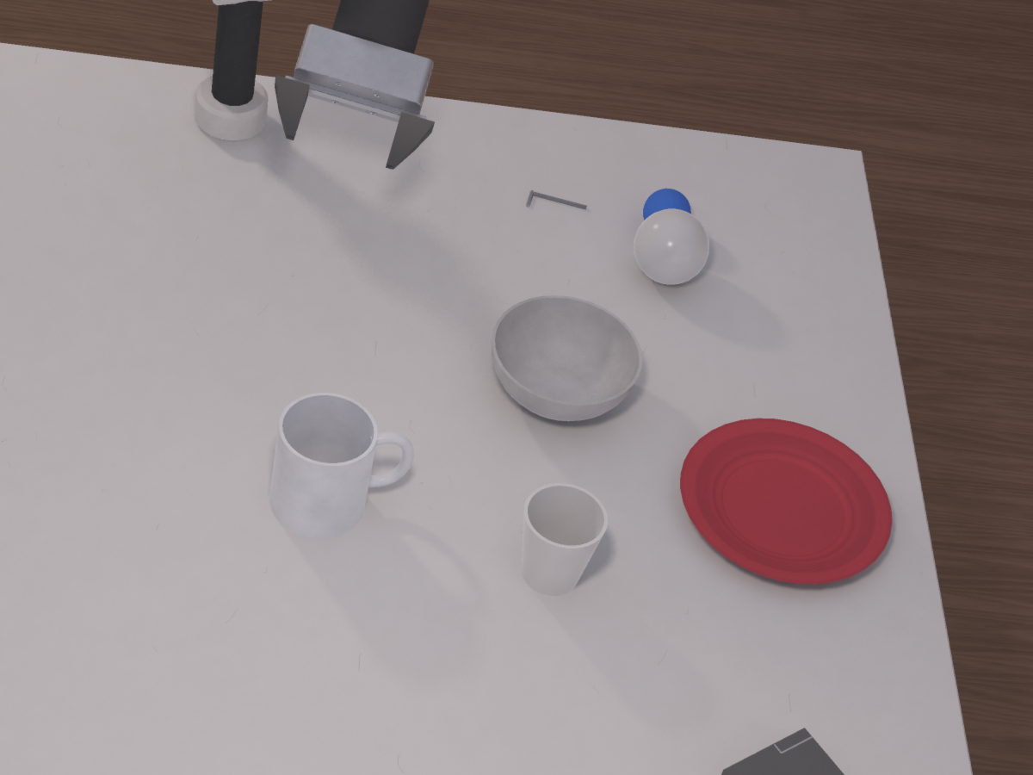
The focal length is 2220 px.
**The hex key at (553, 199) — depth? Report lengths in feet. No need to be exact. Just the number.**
7

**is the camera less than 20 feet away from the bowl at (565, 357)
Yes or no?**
Yes

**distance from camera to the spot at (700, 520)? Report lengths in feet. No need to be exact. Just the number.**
6

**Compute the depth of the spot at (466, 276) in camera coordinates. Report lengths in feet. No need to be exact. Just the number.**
7

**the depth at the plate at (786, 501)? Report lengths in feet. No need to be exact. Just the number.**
6

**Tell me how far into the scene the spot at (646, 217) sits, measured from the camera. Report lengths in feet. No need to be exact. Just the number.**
7

